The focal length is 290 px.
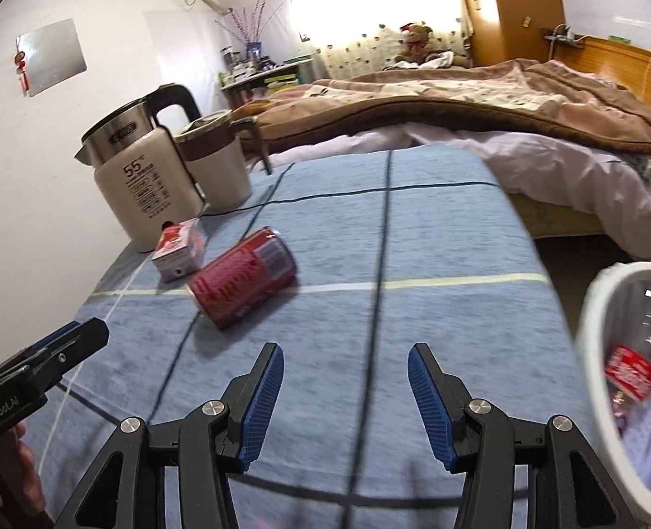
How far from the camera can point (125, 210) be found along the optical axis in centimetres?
36.0

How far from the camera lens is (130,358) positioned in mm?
237

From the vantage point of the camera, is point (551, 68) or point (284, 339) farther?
point (551, 68)

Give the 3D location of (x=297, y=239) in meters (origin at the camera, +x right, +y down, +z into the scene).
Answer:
(-0.029, -0.026, 0.308)

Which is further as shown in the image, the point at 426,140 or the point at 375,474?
the point at 426,140

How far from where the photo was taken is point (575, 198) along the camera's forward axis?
0.467 meters

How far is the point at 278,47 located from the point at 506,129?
2564mm

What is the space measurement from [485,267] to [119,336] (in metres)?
0.375

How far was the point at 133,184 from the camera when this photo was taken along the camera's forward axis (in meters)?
0.342

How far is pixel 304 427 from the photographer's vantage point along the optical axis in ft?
0.516

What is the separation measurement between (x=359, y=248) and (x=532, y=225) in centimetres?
54.1

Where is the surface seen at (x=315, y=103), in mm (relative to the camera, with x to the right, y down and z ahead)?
(-39, -527, 860)

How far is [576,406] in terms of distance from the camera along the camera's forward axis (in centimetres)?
11.1

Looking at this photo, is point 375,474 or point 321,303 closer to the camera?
point 375,474

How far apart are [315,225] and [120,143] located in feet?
0.998

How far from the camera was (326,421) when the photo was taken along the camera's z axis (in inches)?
6.21

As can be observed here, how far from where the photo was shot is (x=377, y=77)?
1492 millimetres

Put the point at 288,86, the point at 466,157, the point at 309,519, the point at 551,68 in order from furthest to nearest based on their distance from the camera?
the point at 288,86
the point at 551,68
the point at 466,157
the point at 309,519

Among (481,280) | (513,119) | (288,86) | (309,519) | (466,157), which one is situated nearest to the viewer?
(309,519)

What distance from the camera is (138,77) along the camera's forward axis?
4.077ft

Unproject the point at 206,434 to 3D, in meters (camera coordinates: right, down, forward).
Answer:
(-0.032, 0.044, 0.063)

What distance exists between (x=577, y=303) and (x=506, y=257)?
26.11 inches

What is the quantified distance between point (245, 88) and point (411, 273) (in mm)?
2633
